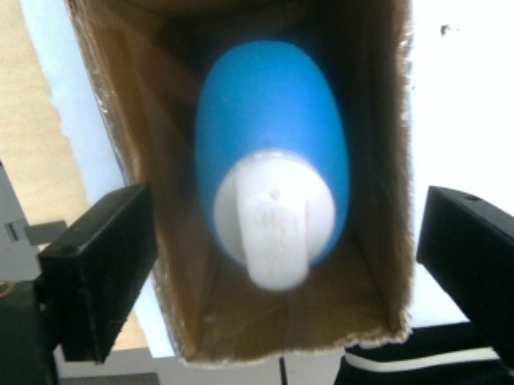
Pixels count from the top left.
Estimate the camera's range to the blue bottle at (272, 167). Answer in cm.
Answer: About 8.7 cm.
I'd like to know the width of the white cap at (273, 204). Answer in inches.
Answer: About 1.3 in.
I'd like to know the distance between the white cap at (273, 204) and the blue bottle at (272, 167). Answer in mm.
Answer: About 10 mm.
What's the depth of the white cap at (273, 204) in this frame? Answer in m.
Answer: About 0.084 m.
